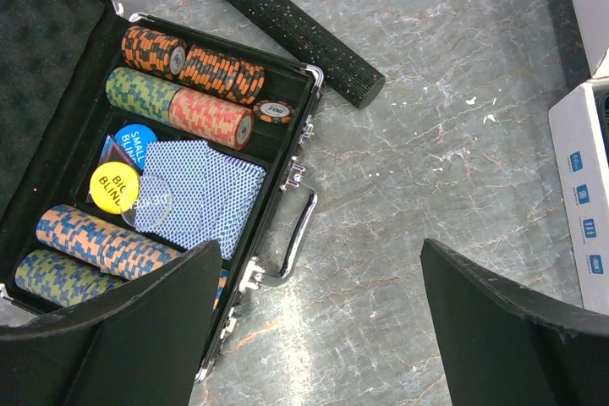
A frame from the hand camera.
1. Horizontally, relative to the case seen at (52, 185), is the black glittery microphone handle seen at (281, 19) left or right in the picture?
right
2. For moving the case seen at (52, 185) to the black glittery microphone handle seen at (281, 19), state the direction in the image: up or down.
up
